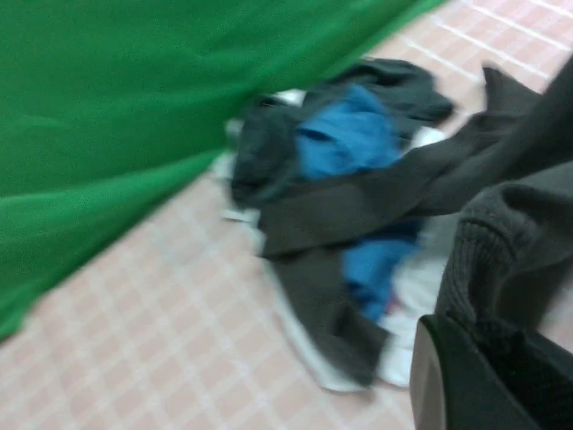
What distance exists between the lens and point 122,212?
2.322 feet

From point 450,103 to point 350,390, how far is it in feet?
1.149

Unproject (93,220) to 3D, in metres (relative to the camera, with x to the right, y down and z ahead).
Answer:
(-0.249, 0.007, 0.686)

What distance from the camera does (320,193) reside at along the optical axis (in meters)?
0.601

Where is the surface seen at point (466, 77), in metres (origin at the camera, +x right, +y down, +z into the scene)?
(0.228, -0.175, 0.700)

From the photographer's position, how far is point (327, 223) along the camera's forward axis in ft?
1.912

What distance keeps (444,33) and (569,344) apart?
45.4 centimetres

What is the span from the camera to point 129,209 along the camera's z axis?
0.713 meters

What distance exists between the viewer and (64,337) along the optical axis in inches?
26.29

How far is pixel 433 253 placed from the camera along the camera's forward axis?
1.853 feet

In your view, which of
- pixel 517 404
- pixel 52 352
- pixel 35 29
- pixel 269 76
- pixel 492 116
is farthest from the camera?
pixel 269 76

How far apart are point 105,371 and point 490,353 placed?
597 mm

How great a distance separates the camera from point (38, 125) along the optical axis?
22.98 inches

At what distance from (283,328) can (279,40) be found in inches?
14.31

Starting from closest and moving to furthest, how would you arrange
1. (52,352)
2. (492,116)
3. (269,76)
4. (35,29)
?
(35,29) → (492,116) → (52,352) → (269,76)

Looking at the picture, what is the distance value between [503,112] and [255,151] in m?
0.292

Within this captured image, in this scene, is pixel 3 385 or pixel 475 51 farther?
pixel 475 51

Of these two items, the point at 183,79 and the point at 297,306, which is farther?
the point at 183,79

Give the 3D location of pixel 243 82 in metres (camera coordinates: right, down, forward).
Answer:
(-0.057, -0.172, 0.703)

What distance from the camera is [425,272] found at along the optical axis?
1.830 ft

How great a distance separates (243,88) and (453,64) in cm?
27.6

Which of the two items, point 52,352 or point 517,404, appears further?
point 52,352

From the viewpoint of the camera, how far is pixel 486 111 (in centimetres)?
63.2
